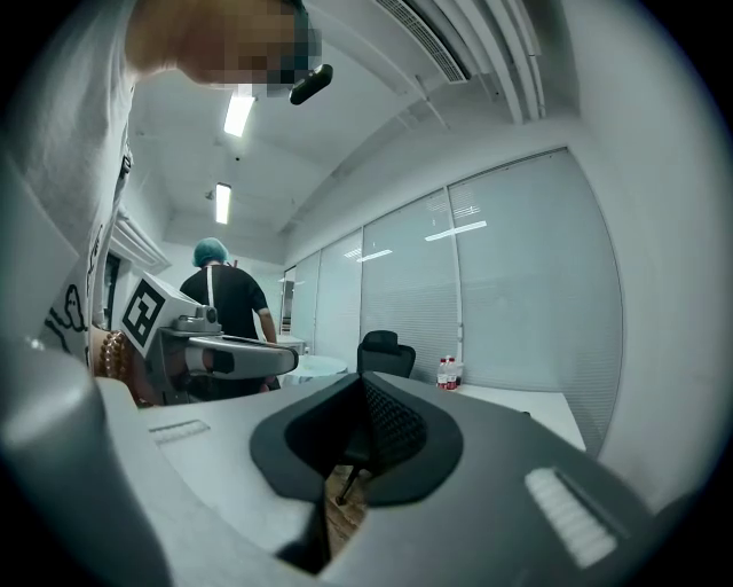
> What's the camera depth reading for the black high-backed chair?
1.31 metres
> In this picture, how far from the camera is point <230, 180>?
2.25 metres
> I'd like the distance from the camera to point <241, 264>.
3.85 metres
